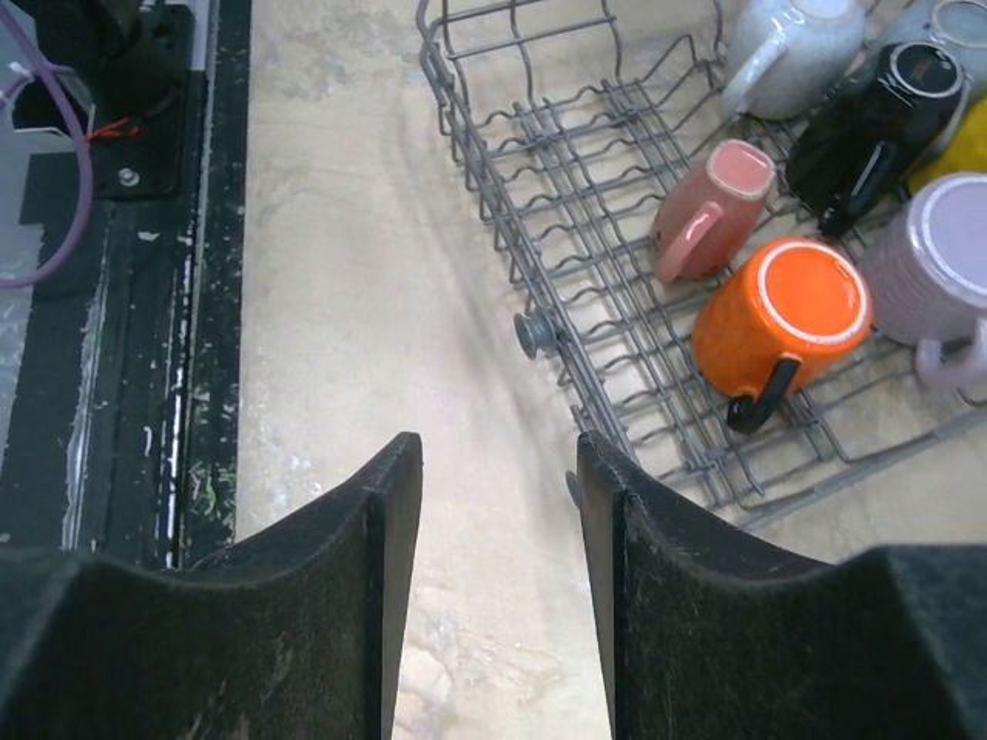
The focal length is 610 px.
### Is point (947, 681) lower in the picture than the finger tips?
Yes.

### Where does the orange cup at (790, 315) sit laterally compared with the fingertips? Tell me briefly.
About 171 millimetres right.

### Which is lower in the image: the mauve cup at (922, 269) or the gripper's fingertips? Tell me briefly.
In the image, the gripper's fingertips appear lower than the mauve cup at (922, 269).

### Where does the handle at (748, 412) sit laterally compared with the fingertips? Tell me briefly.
About 157 millimetres right.

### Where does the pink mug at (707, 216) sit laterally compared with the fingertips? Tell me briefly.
About 134 millimetres right.

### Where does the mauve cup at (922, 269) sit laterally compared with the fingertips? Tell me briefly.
About 271 millimetres right.

